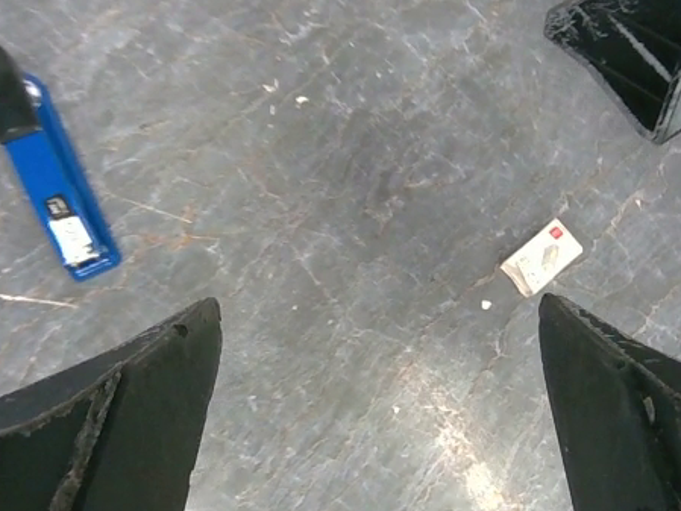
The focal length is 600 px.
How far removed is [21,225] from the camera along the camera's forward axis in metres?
0.403

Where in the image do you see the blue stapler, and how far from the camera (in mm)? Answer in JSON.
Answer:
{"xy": [43, 176], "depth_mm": 367}

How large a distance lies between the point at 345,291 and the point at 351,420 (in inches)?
3.40

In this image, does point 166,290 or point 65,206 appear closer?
point 65,206

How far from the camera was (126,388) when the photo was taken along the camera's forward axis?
100mm

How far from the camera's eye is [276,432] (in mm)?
390

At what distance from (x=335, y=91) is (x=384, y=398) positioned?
228 millimetres

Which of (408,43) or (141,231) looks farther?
(408,43)

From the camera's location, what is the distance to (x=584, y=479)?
0.377 ft

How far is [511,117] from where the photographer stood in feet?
1.519

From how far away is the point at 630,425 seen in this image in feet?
0.303

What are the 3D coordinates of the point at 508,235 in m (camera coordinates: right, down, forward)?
(0.127, -0.015, 0.439)

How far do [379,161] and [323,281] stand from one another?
0.100 m

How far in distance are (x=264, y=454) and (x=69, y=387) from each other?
0.309m

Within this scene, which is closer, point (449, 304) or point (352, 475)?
point (352, 475)

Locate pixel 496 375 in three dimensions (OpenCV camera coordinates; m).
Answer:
(0.110, 0.084, 0.414)

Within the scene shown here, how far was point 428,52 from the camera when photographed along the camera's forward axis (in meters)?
0.468

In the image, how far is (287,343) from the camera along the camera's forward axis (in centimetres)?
40.4
